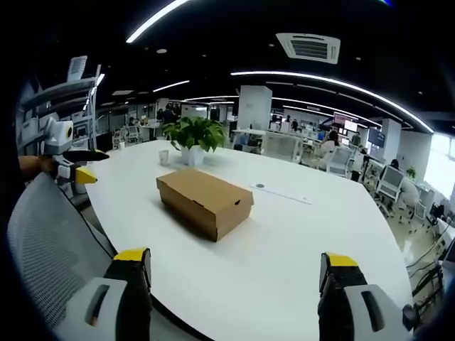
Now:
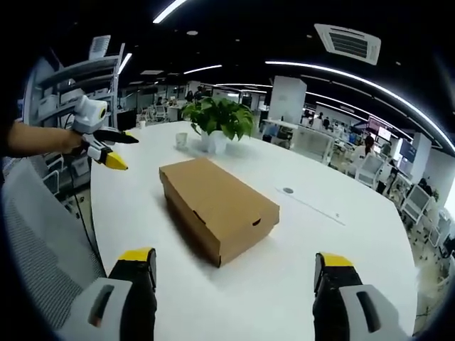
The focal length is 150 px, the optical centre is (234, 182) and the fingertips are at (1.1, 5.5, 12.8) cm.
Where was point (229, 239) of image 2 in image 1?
[222, 214]
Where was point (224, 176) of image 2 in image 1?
[209, 177]
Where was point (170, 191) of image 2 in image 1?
[169, 193]
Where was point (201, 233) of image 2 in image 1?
[199, 216]
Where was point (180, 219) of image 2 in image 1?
[179, 213]
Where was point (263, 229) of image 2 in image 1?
[243, 209]
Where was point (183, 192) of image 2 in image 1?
[181, 190]
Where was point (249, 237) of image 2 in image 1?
[235, 216]
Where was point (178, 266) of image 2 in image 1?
[183, 244]
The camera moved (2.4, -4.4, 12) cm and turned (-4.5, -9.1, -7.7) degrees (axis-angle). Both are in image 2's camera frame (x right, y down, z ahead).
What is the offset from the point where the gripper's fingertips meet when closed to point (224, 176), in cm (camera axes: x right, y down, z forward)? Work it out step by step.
Same point in image 1: (209, 177)
Lens distortion: small
Without the rotation = (209, 177) rotated by (4.5, 9.1, 7.7) degrees = (235, 164)
Parallax in y = 164 − 176 = -12 px
Pixels from centre = 164 − 182 = -18 px
Depth = (focal length × move down − pixels from centre × move ahead) / parallax = (150 × (-4.4) − (-18) × 12) / (-12) = (-660 − (-216)) / (-12) = -444 / (-12) = 37.0 cm
Right of the camera = (x − centre x) × depth / focal length = (224 − 234) × 37.0 / 150 = -2.5 cm
Down from the camera = (y − centre y) × depth / focal length = (176 − 182) × 37.0 / 150 = -1.5 cm
Offset = (right, down, depth) − fingertips = (-2.5, -1.5, 37.0) − (1.1, 5.5, 12.8) = (-3.6, -7.0, 24.2) cm
Between the fingers? no
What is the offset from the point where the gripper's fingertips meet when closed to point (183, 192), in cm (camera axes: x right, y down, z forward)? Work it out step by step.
Same point in image 1: (181, 190)
Lens distortion: too large to triangulate
Depth by eye ≈ 29.6 cm
Right of the camera ≈ -10.4 cm
Down from the camera ≈ 2.0 cm
Offset = (right, down, depth) − fingertips = (-10.4, 2.0, 29.6) − (1.1, 5.5, 12.8) = (-11.5, -3.5, 16.8) cm
Between the fingers? no
